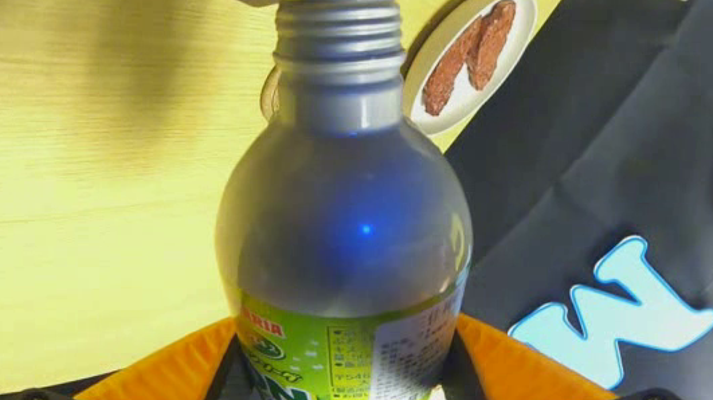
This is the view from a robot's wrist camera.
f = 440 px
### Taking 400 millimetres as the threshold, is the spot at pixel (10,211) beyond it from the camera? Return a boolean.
False

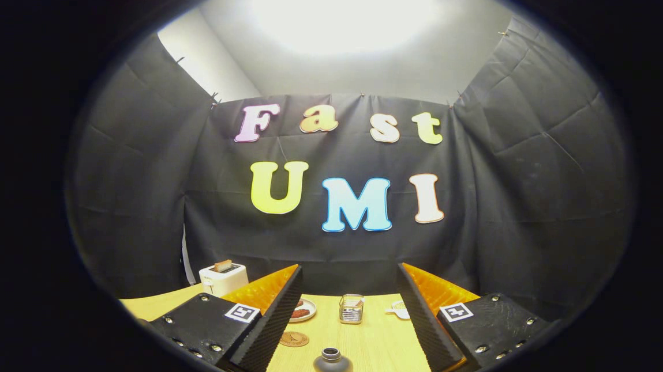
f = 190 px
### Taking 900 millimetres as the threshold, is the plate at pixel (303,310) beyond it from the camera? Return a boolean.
False

